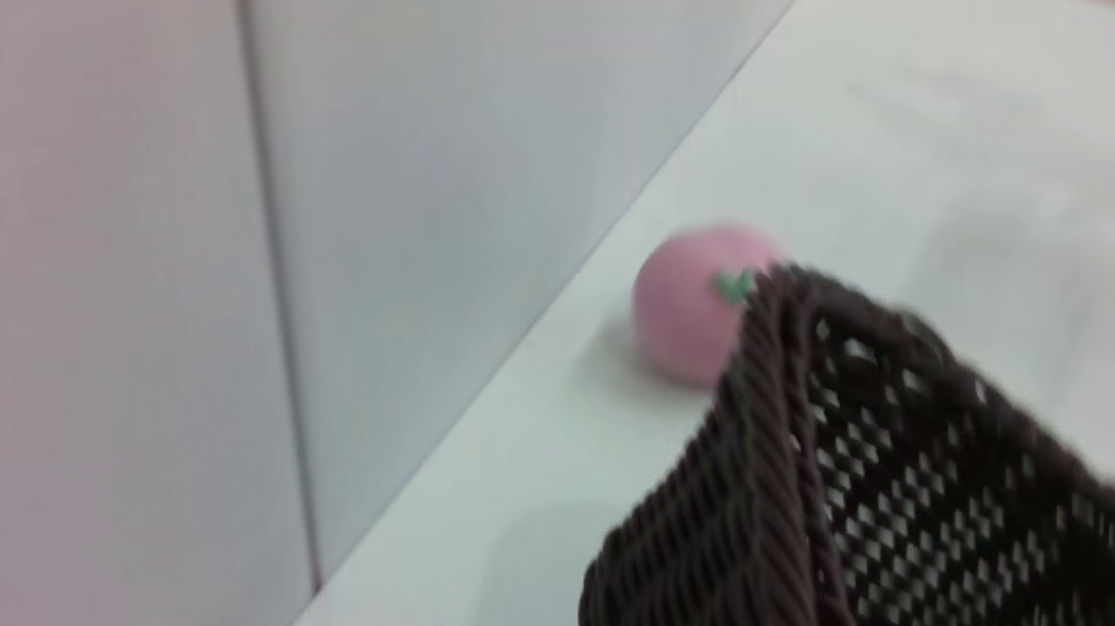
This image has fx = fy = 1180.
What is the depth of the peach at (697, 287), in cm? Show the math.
Real size ≈ 6.5 cm
Edge pixels: (655, 367), (732, 224)
Size in the image = √((732 - 655)² + (367 - 224)²) = 162 px
Depth = focal length × real size / size in the image = 1180 × 6.5 / 162 = 47.3 cm
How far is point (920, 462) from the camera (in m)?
0.355
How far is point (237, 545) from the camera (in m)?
0.354
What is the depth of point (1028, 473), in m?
0.342
